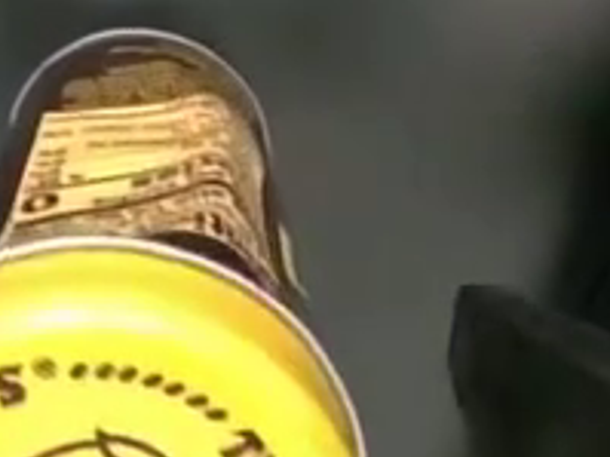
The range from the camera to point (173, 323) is 8 cm.
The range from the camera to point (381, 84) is 19 cm.
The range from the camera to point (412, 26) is 18 cm.
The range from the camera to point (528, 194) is 20 cm.
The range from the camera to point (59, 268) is 8 cm.
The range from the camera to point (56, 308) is 8 cm.
